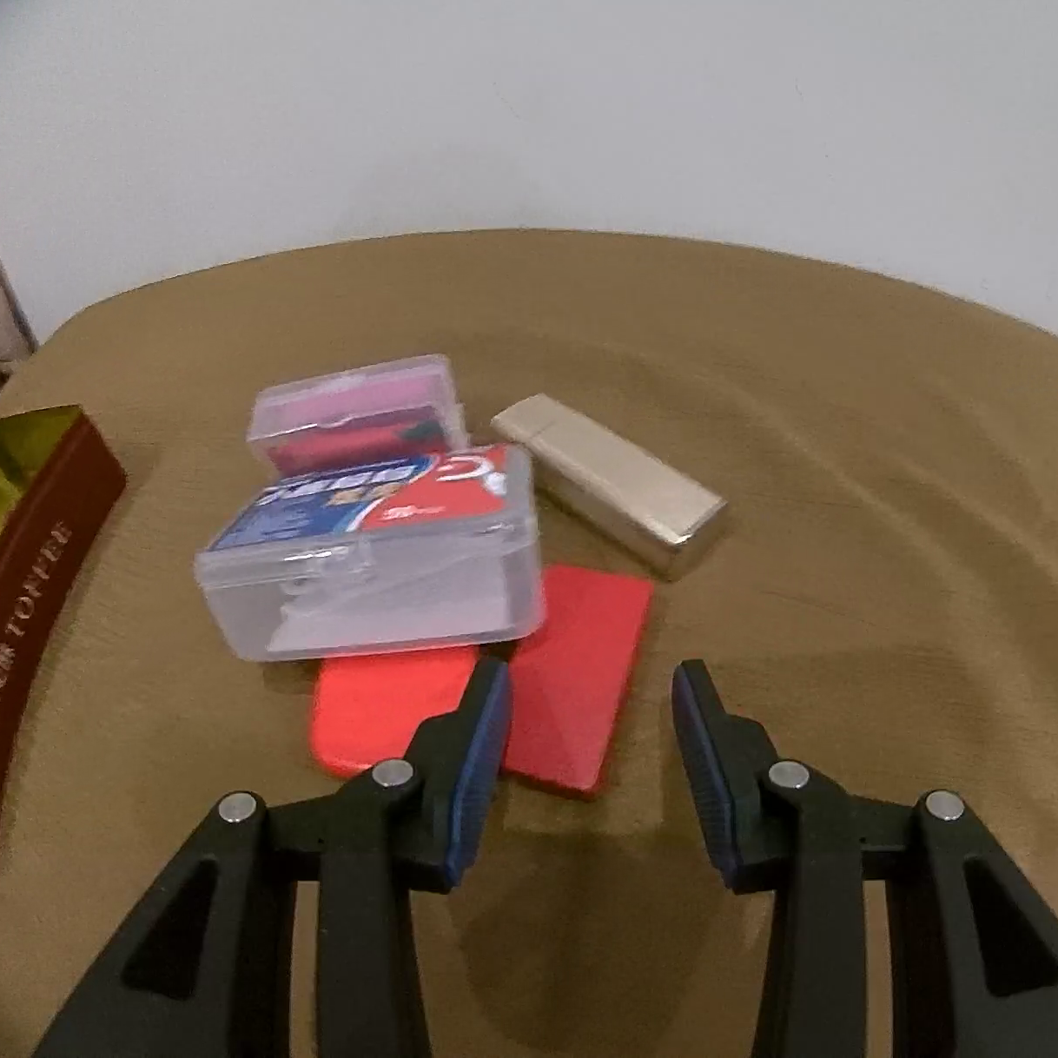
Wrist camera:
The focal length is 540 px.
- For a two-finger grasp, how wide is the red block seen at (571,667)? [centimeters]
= 3.1
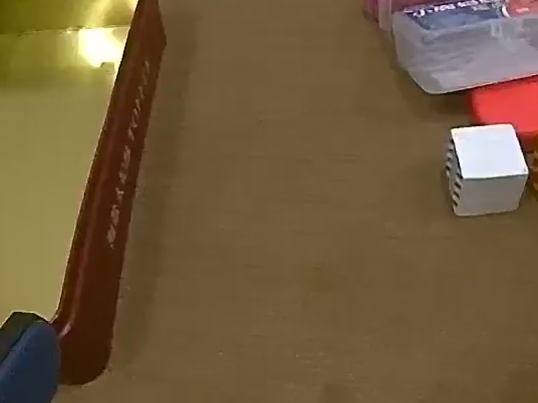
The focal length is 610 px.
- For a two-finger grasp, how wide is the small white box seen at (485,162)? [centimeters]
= 3.6
